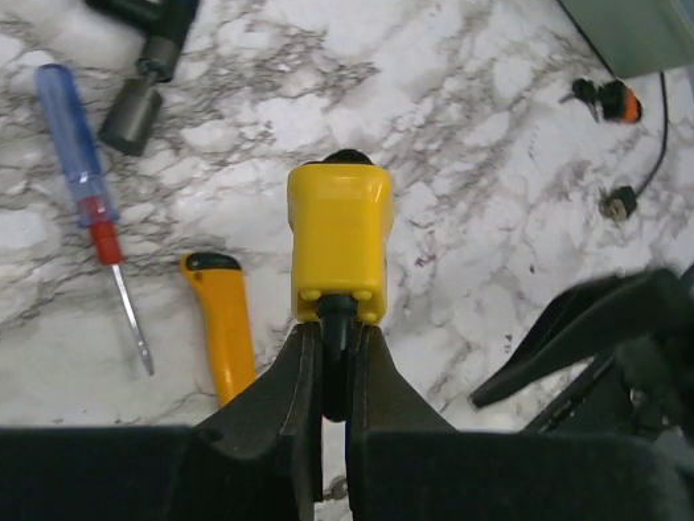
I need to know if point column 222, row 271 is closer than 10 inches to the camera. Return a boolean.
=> false
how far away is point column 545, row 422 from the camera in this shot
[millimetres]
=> 544 millimetres
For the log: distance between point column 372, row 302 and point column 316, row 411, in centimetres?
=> 4.7 centimetres
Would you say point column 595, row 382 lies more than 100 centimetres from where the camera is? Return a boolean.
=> false
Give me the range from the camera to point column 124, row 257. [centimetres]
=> 33.6 centimetres
